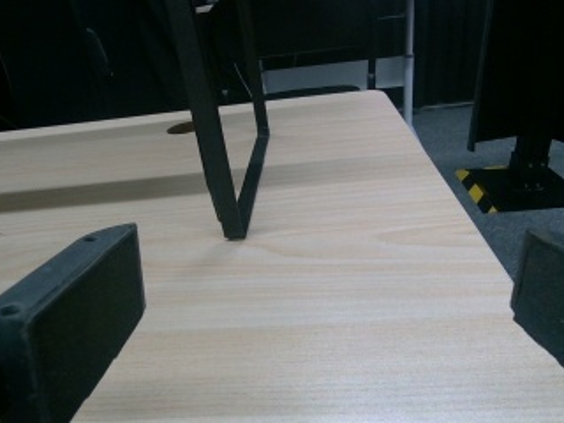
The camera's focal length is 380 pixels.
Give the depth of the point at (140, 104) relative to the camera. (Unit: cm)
Looks like 214.2 cm.
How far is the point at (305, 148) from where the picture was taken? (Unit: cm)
Its depth is about 51.0 cm.
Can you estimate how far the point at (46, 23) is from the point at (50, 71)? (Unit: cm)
The distance is about 18.4 cm.
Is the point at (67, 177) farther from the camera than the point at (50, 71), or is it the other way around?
It's the point at (50, 71).
